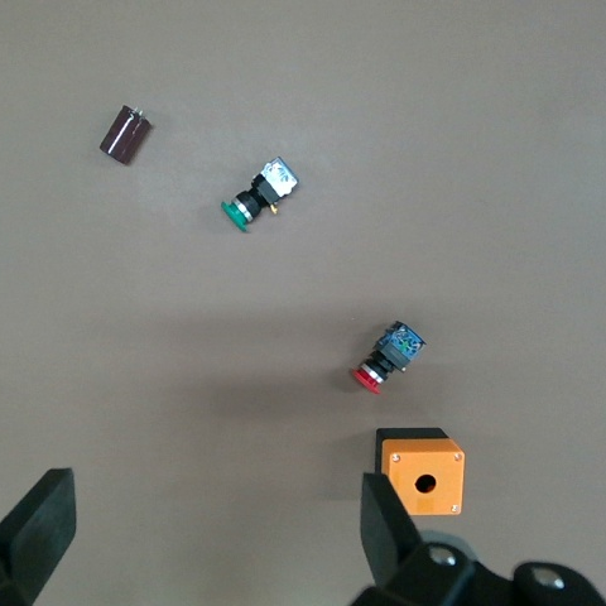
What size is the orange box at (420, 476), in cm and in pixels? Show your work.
Physical size ≈ 9.0 cm
Edge pixels: (420, 428), (420, 514)
Size in pixels = 514 - 428 = 86 px
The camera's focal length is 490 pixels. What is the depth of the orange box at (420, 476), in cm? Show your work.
Distance from the camera = focal length * physical size / size in pixels = 490 * 9.0 / 86 = 51.3 cm
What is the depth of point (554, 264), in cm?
52.7
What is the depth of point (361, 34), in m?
0.494
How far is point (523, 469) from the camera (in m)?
0.564
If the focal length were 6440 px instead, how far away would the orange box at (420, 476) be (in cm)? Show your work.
Distance from the camera = focal length * physical size / size in pixels = 6440 * 9.0 / 86 = 674.0 cm
